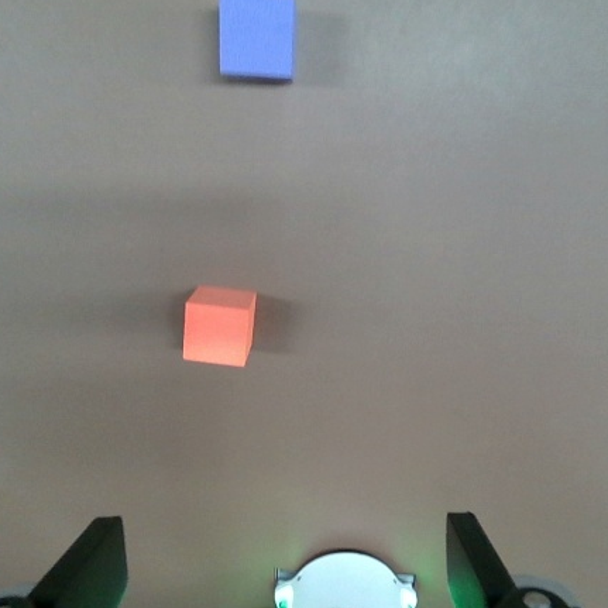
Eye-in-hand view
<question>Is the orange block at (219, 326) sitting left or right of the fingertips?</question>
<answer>left</answer>
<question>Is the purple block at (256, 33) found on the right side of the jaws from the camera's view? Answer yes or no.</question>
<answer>no</answer>
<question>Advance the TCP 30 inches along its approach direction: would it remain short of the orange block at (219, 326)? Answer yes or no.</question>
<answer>no</answer>
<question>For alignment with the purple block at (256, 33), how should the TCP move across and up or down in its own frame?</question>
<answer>left: 4.0 centimeters, up: 26.1 centimeters</answer>
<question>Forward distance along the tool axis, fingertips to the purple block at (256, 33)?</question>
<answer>30.7 centimeters</answer>
